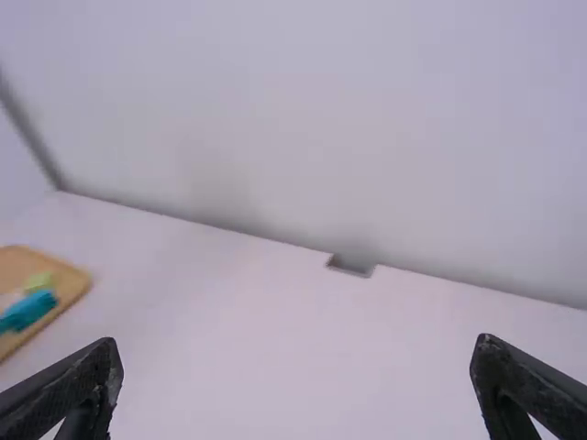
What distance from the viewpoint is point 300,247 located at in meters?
0.554

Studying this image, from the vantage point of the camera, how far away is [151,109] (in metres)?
0.577

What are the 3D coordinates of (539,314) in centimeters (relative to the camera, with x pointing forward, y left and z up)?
(39.6, -27.2, -10.1)

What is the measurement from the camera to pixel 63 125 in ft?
2.383

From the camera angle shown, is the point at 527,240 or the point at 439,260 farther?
the point at 439,260

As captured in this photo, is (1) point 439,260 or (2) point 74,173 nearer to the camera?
(1) point 439,260

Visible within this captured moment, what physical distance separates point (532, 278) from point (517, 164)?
15.1 centimetres

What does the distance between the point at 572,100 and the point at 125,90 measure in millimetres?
594

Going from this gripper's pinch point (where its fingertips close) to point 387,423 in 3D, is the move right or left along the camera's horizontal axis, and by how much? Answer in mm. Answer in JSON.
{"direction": "right", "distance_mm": 85}

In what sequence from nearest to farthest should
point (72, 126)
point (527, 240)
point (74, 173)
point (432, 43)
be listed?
point (432, 43) → point (527, 240) → point (72, 126) → point (74, 173)

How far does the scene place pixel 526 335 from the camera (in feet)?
1.243

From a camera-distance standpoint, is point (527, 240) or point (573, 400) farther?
point (527, 240)

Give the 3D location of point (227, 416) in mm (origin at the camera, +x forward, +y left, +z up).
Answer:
(356, 67, -192)

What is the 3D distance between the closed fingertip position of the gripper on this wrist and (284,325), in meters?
0.354

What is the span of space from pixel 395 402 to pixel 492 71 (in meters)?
0.324

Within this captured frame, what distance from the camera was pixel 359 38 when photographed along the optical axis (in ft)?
1.207

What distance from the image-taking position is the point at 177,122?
0.565m

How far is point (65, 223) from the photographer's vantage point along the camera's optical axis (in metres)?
0.720

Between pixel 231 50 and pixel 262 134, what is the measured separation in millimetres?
111

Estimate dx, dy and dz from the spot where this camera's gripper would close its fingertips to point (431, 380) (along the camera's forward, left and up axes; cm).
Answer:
(26.0, -13.5, -12.1)

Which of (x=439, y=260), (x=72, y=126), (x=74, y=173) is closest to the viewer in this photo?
(x=439, y=260)

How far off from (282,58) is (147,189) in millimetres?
425

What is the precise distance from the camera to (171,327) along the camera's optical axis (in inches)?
18.14

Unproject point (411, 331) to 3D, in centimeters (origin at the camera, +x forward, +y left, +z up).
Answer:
(40.4, -13.1, -12.1)

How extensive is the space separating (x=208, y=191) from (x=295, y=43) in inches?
12.00

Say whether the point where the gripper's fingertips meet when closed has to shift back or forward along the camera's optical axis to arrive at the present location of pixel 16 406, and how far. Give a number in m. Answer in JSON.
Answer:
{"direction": "back", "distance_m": 0.033}

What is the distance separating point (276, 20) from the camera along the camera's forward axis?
399 millimetres
